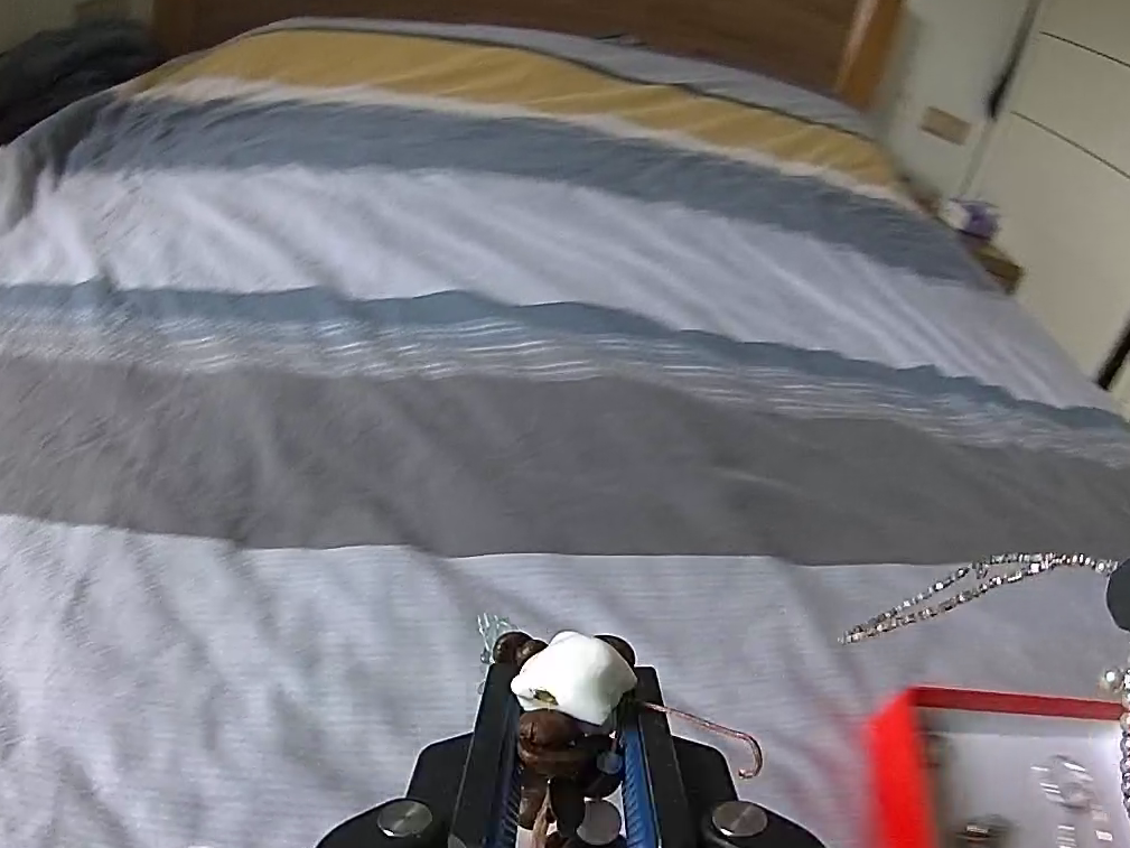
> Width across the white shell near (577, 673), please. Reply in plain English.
Approximately 0.017 metres.
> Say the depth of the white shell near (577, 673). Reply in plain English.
0.099 metres.
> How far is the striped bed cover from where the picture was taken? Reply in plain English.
Maybe 0.296 metres.
